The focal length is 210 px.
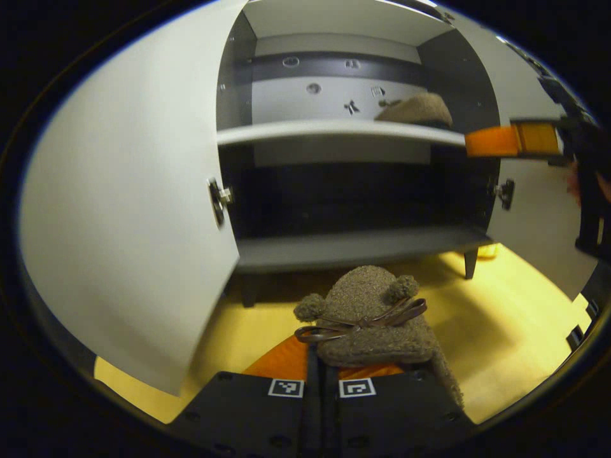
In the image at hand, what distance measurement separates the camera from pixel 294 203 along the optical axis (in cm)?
52.0

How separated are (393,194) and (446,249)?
0.276m

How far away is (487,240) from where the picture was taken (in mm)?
271

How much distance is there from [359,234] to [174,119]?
32.2 centimetres

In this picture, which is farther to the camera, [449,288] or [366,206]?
[366,206]

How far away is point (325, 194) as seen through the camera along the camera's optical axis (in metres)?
0.513

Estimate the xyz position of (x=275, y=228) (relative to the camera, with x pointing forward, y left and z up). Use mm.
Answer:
(385, 57, 2)

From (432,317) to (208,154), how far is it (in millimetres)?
433

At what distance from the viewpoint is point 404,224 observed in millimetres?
365

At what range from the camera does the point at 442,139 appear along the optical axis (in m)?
0.211

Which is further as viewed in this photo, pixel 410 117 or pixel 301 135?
pixel 410 117

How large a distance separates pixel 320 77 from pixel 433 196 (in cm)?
47.8

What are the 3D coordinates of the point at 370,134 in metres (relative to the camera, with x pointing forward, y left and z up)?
(0.220, -0.079, 0.135)

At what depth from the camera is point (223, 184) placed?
0.244 meters

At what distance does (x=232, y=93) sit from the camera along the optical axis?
285 millimetres

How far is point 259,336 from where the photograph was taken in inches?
11.07

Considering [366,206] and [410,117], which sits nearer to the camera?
[410,117]

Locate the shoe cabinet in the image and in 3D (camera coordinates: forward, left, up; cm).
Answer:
(354, 245), at (30.5, -7.6, -2.8)
